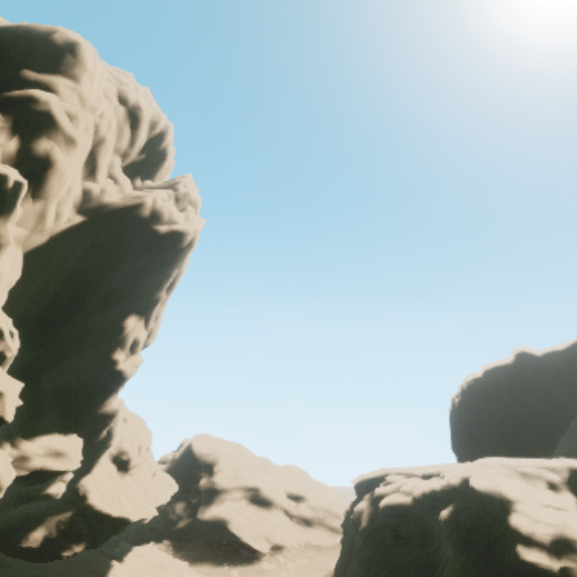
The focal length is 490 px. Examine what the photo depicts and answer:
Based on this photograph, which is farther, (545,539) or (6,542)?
(6,542)

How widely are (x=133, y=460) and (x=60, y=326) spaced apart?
2041cm

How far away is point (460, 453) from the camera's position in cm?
6187

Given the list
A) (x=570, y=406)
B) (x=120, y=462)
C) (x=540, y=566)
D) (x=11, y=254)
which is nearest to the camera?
(x=11, y=254)

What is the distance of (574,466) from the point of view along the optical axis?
38280 mm

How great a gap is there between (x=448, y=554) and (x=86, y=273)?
106 feet

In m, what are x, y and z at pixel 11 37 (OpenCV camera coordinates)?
(-15.61, -14.13, 26.19)

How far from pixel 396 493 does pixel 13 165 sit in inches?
1512

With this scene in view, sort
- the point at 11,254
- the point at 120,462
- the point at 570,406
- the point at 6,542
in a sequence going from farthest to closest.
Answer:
the point at 570,406 > the point at 120,462 > the point at 6,542 > the point at 11,254

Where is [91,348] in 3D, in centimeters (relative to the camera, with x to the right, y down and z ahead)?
(-1531, 454, 3741)

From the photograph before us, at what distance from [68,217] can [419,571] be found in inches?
1414

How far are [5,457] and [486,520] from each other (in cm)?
2970

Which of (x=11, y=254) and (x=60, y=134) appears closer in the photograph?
(x=11, y=254)

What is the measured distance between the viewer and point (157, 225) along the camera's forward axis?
1431 inches

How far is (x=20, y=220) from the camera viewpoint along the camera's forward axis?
2552 cm

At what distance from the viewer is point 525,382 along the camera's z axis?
56.0m

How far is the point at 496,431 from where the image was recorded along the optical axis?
2227 inches

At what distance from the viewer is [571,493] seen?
36.2 meters

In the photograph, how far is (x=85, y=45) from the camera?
96.0 ft

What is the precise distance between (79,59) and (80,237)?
1121cm

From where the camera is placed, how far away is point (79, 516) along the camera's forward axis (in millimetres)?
40061

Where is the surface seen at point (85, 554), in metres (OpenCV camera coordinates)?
(-18.98, 24.54, 45.74)

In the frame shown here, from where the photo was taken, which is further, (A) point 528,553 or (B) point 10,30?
(A) point 528,553
